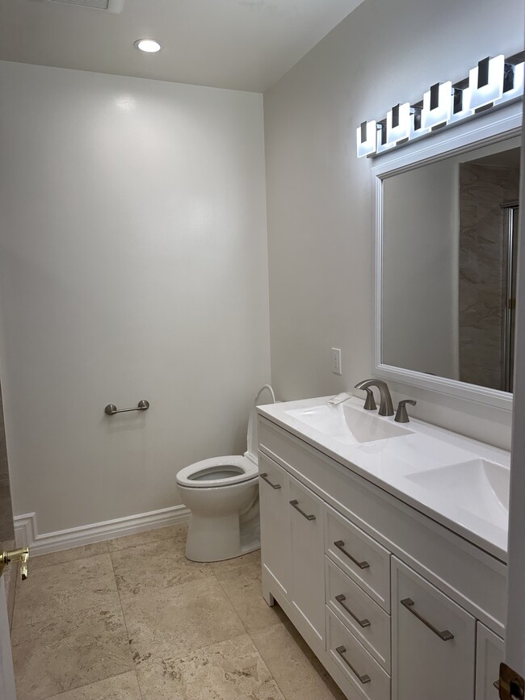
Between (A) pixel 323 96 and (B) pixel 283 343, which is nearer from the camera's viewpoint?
(A) pixel 323 96

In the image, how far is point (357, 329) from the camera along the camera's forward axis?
2262mm

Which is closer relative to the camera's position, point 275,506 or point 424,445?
point 424,445

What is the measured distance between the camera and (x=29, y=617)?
2.26m

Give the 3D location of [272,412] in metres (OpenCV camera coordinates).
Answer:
(0.04, 0.25, 2.09)

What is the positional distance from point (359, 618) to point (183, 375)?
181 cm

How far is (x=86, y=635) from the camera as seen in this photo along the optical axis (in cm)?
213

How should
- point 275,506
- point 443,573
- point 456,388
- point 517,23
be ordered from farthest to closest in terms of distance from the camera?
1. point 275,506
2. point 456,388
3. point 517,23
4. point 443,573

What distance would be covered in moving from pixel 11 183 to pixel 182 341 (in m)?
1.20

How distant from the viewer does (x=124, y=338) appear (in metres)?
2.88

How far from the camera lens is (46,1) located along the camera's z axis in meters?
1.98

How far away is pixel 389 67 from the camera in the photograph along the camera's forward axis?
1.94 metres

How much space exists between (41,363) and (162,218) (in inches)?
40.5

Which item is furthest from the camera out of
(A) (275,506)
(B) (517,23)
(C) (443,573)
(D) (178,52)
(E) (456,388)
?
(D) (178,52)

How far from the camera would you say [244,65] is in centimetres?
264

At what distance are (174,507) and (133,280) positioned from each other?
4.47 feet

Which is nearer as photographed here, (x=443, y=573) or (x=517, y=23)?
(x=443, y=573)

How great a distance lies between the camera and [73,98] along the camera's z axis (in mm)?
2654

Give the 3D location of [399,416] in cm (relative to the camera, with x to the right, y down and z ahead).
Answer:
(50, 24, 189)

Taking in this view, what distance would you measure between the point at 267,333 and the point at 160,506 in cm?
122

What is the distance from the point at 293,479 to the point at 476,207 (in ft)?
3.70

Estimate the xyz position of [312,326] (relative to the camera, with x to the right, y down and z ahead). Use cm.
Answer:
(26, -12, 265)

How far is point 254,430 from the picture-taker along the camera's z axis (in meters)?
2.99
